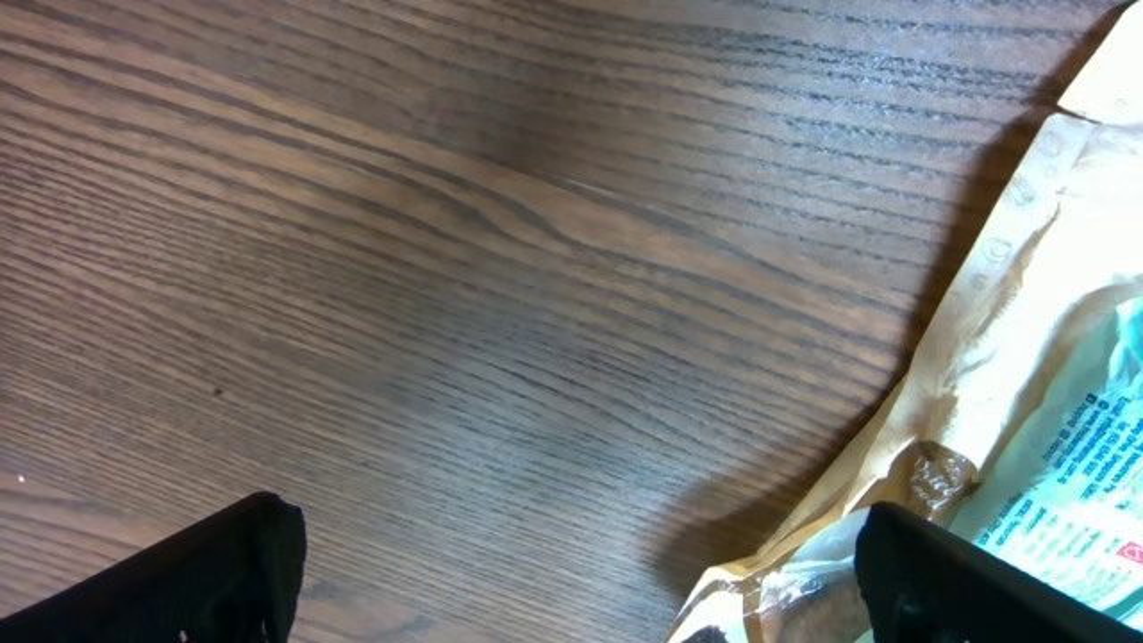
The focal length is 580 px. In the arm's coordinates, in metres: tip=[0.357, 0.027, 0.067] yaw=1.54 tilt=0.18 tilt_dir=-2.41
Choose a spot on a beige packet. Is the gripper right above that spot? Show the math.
Beige packet: at (1054, 265)
Spot straight below the gripper: (604, 360)
Error right in the image ~ 0.100 m
Error up in the image ~ 0.034 m
Image right, in the arm's axes = (cos(yaw), sin(yaw)) = (cos(1.54), sin(1.54)) = (0.031, 1.000)
Image up, in the arm's axes = (-sin(yaw), cos(yaw)) = (-1.000, 0.031)
Move = error right * image right + error up * image up = 0.100 * (0.031, 1.000) + 0.034 * (-1.000, 0.031) = (-0.031, 0.101) m
New position = tip + move = (0.357, 0.027) + (-0.031, 0.101) = (0.326, 0.128) m
Length of the move = sqrt((-0.031)**2 + 0.101**2) = 0.106 m
Lined up (within 0.02 m)? 0.106 >= 0.02, so no
